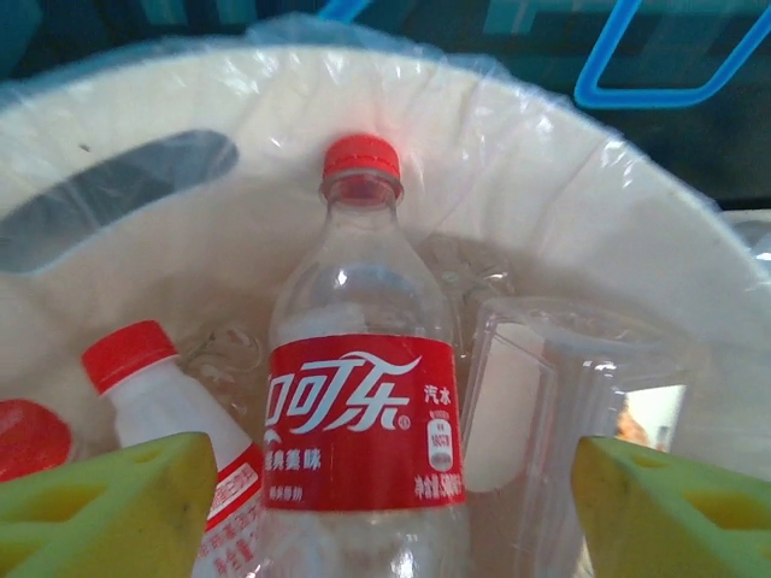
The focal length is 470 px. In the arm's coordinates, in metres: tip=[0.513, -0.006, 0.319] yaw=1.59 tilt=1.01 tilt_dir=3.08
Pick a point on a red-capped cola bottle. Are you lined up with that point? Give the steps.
Red-capped cola bottle: at (362, 410)
Where the gripper would land, going straight down: (379, 480)
Error right in the picture ~ -0.005 m
Error up in the picture ~ 0.017 m
Picture right, in the arm's axes = (cos(yaw), sin(yaw)) = (cos(1.59), sin(1.59)) = (-0.019, 1.000)
Picture up, in the arm's axes = (-sin(yaw), cos(yaw)) = (-1.000, -0.019)
Move = error right * picture right + error up * picture up = -0.005 * (-0.019, 1.000) + 0.017 * (-1.000, -0.019) = (-0.017, -0.005) m
Target = tip + move = (0.513, -0.006) + (-0.017, -0.005) = (0.496, -0.011) m
Length of the move = sqrt((-0.017)**2 + (-0.005)**2) = 0.018 m
Lined up (within 0.02 m)? 0.018 < 0.02, so yes
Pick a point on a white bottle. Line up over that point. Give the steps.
White bottle: at (157, 397)
Where the gripper would land, going straight down: (379, 480)
Error right in the picture ~ -0.076 m
Error up in the picture ~ 0.033 m
Picture right, in the arm's axes = (cos(yaw), sin(yaw)) = (cos(1.59), sin(1.59)) = (-0.019, 1.000)
Picture up, in the arm's axes = (-sin(yaw), cos(yaw)) = (-1.000, -0.019)
Move = error right * picture right + error up * picture up = -0.076 * (-0.019, 1.000) + 0.033 * (-1.000, -0.019) = (-0.032, -0.077) m
Target = tip + move = (0.513, -0.006) + (-0.032, -0.077) = (0.481, -0.083) m
Length of the move = sqrt((-0.032)**2 + (-0.077)**2) = 0.083 m
Lined up to begin with (within 0.02 m)? 0.083 >= 0.02, so no
